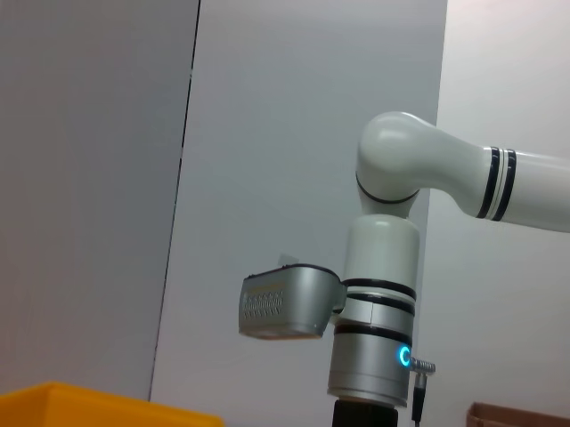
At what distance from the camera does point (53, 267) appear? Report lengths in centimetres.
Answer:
61.8 centimetres
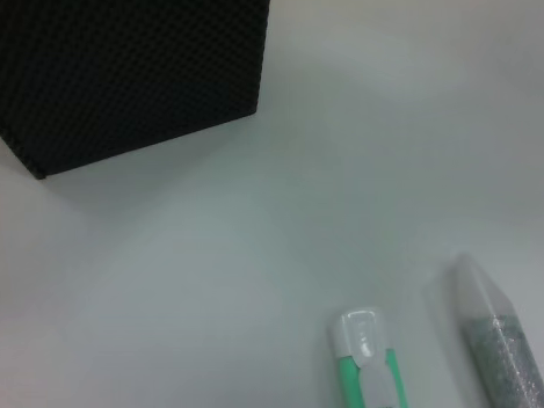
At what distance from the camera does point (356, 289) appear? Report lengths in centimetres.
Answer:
20.3 centimetres
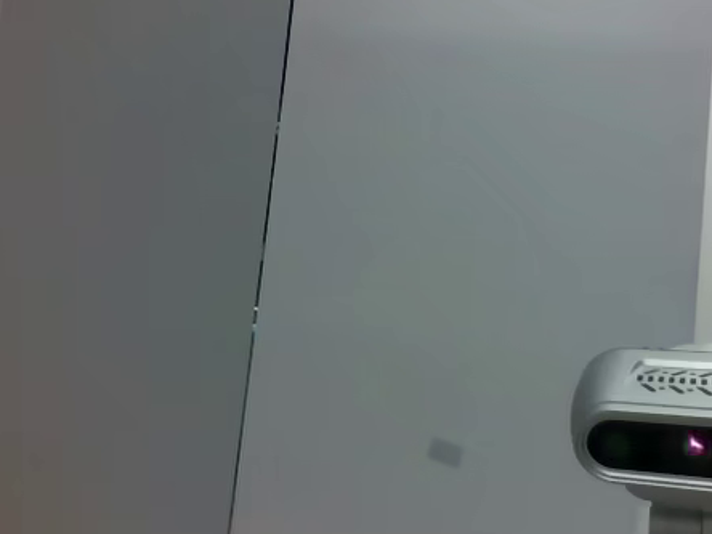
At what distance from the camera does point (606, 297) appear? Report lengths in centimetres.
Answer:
89.1 centimetres
